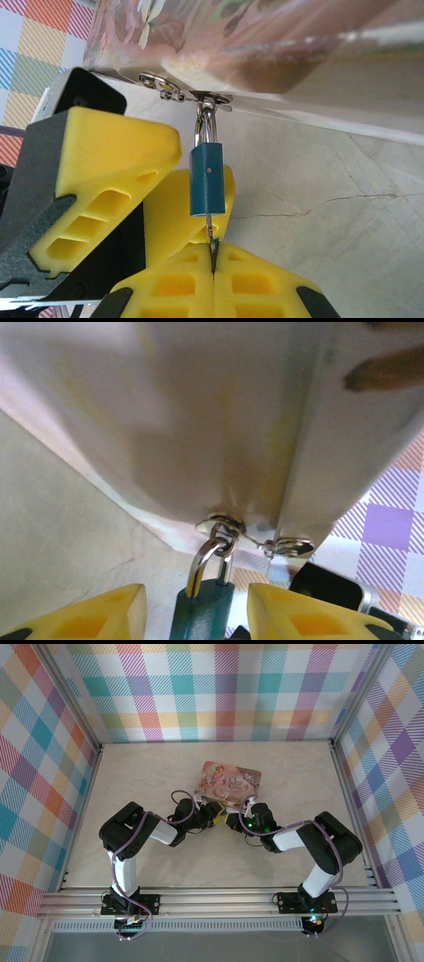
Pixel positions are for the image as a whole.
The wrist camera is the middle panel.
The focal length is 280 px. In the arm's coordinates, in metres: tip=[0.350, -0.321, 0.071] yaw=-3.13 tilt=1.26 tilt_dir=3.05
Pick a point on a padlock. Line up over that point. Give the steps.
Padlock: pixel (202, 615)
Where the gripper would land: (196, 597)
Offset right in the image ~ -0.005 m (measured in the arm's xy plane; from this camera angle, the point appears right of the landing spot)
Offset up in the image ~ -0.001 m
Image right, in the arm's axes = (cos(yaw), sin(yaw)) = (cos(-3.13), sin(-3.13)) = (-1.000, -0.012)
Image up, in the arm's axes = (-sin(yaw), cos(yaw)) = (0.012, -1.000)
Move = offset right * image right + offset up * image up = -0.005 * (-1.000, -0.012) + (-0.001) * (0.012, -1.000) = (0.005, 0.001) m
Target = tip + move = (0.350, -0.321) + (0.005, 0.001) = (0.355, -0.320) m
Length of the move = sqrt(0.005**2 + 0.001**2) = 0.005 m
Lined up before moving (within 0.02 m)? 0.005 < 0.02, so yes
